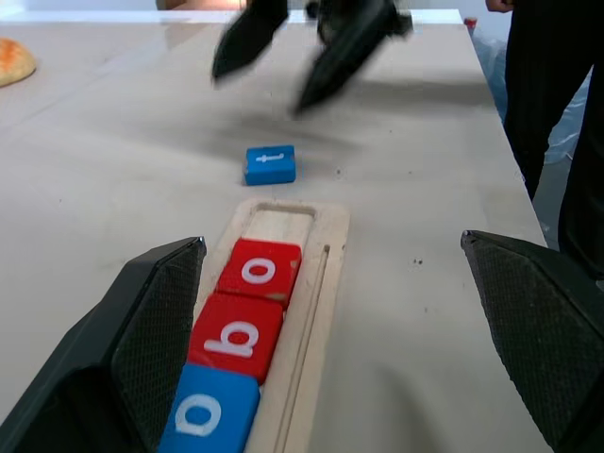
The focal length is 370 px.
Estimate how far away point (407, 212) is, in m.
0.21
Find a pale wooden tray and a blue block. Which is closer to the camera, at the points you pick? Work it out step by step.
Pale wooden tray: at (313, 226), depth ≈ 19.5 cm
Blue block: at (271, 164), depth ≈ 22.4 cm
Compare the depths: 19.5 < 22.4
Closer: pale wooden tray
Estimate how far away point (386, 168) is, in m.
0.24
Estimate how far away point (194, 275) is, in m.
0.10
